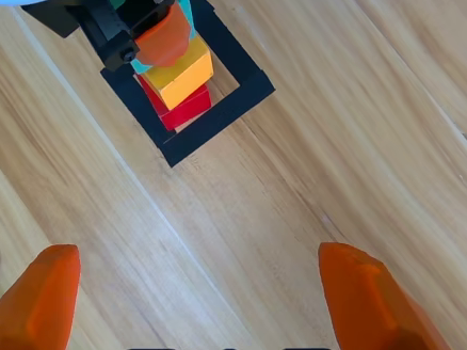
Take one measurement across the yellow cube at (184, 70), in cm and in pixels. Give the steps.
Physical span ≈ 4.1 cm
Endpoints: (156, 92), (210, 52)
Apparent span = √((210 − 156)² + (92 − 52)²) = 67 px
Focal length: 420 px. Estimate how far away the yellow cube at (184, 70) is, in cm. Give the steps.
Distance = focal length × physical span ÷ apparent span = 420 × 4.1 ÷ 67 = 25.7 cm
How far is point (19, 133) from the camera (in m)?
0.355
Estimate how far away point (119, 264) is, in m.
0.343
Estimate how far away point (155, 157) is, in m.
0.339
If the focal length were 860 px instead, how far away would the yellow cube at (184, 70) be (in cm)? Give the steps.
Distance = focal length × physical span ÷ apparent span = 860 × 4.1 ÷ 67 = 52.6 cm
